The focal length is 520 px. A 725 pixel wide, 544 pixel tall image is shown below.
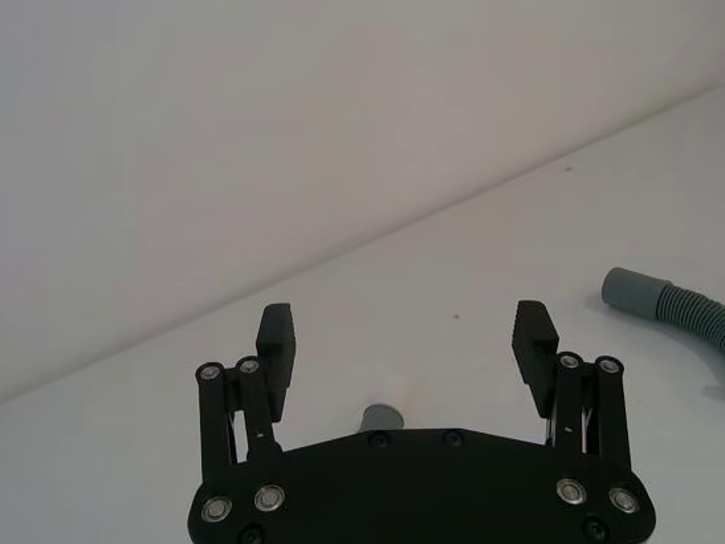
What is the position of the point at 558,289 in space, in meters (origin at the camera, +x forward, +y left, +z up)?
(0.430, -0.164, -0.015)

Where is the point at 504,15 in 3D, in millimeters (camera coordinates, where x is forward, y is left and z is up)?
(531, -149, 269)

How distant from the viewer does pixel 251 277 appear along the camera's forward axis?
52.1 centimetres

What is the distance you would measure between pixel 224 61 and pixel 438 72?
0.217 m

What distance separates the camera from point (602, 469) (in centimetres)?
10.4

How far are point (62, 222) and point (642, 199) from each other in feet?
1.736

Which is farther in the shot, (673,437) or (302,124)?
(302,124)

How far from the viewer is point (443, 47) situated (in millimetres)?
516

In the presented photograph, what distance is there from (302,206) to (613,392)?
420 millimetres

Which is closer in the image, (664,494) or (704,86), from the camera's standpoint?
(664,494)

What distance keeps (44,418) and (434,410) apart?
0.318m

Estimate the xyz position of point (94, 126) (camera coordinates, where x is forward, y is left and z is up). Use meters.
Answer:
(0.400, 0.203, 0.110)

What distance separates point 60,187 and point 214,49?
161mm

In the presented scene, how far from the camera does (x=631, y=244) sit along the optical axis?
45.5cm

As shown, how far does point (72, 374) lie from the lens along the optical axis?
18.39 inches

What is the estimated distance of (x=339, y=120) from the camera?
0.506m

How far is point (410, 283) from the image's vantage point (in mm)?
492

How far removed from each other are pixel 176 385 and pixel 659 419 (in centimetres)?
36.0

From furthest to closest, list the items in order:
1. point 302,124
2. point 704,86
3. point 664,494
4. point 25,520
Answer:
point 704,86
point 302,124
point 25,520
point 664,494

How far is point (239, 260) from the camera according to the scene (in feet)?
1.665

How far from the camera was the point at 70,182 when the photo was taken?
40.5cm

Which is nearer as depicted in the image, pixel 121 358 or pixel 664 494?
pixel 664 494

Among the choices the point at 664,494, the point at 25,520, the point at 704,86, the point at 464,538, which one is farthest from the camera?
the point at 704,86
